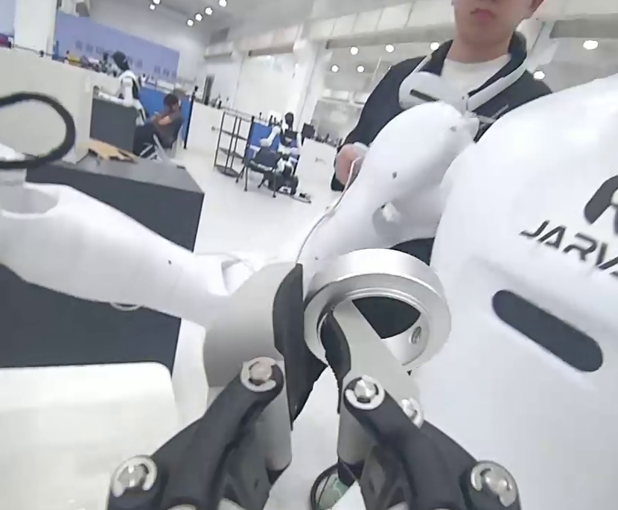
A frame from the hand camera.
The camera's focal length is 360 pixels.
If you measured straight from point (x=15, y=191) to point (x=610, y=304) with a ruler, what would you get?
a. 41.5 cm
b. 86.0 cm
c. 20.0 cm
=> a
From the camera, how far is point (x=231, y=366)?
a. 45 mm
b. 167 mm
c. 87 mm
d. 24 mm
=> c
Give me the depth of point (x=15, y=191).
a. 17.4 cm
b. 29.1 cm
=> b
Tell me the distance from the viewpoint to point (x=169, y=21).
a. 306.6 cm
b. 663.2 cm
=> b
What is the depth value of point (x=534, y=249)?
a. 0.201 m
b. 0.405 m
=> a
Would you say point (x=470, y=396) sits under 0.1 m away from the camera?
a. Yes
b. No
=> b
